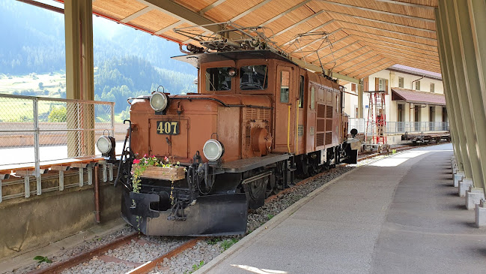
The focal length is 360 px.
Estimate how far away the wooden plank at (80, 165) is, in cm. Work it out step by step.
Edges: (70, 165), (87, 165)
Real span ≈ 28.0 cm
Apparent span = 87 - 70 = 17 px
Depth = focal length * real span / apparent span = 360 * 28.0 / 17 = 592.9 cm
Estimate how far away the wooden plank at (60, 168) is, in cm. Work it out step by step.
Edges: (50, 168), (69, 168)
Real span ≈ 30.2 cm
Apparent span = 69 - 50 = 19 px
Depth = focal length * real span / apparent span = 360 * 30.2 / 19 = 572.2 cm
